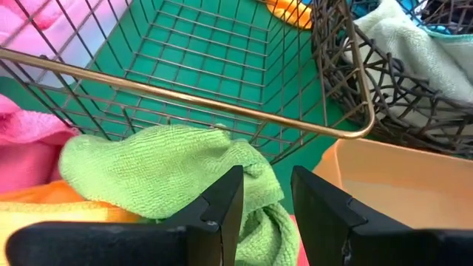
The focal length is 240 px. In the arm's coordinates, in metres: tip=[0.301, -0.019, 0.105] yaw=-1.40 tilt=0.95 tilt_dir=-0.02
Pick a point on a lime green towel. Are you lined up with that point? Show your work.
Lime green towel: pixel (260, 181)
Going straight down, the gripper lands at: (253, 185)
Error right in the picture ≈ 0.003 m
Error up in the picture ≈ 0.002 m
Picture right, in the arm's axes = (cos(yaw), sin(yaw)) = (cos(-1.40), sin(-1.40)) = (0.170, -0.985)
Picture up, in the arm's axes = (-sin(yaw), cos(yaw)) = (0.985, 0.170)
Move = error right × picture right + error up × picture up = 0.003 × (0.170, -0.985) + 0.002 × (0.985, 0.170) = (0.002, -0.003) m
New position = tip + move = (0.301, -0.019) + (0.002, -0.003) = (0.303, -0.022) m
Length of the move = √(0.002² + (-0.003)²) = 0.004 m
Lined up (within 0.02 m)? 0.004 < 0.02, so yes
